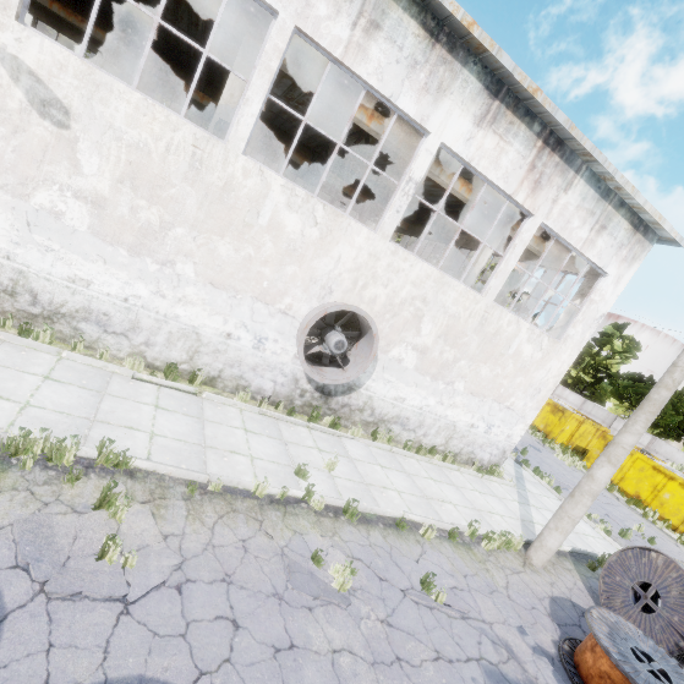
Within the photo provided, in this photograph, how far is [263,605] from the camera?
4990 mm

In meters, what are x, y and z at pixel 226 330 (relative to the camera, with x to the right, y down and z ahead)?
(-2.88, -0.26, 9.66)

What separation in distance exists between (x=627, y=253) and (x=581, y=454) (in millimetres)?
21701

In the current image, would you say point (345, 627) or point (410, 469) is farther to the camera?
point (410, 469)

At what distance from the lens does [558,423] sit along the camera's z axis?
2818 cm

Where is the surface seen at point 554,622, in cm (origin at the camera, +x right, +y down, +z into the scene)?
(432, 571, 795)

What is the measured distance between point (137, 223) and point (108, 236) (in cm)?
66

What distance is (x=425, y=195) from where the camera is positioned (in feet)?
77.9

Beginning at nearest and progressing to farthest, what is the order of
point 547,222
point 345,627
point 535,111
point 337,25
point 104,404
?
point 345,627, point 104,404, point 337,25, point 535,111, point 547,222

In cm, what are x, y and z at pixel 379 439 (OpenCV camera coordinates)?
(114, 300, 1187)

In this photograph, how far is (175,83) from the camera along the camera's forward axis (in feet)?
65.3

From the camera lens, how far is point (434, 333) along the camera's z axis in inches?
467

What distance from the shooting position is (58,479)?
5.19 m

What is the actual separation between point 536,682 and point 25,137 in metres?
12.8

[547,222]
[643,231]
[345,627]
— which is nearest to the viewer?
[345,627]

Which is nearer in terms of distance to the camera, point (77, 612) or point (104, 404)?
point (77, 612)

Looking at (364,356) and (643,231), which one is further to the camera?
(643,231)

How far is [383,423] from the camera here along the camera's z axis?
40.8ft

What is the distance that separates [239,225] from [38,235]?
396cm

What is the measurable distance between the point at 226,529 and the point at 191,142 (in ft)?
24.3

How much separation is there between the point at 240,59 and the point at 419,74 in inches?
184

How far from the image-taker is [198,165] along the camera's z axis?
8.23m

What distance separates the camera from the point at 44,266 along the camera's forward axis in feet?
25.8
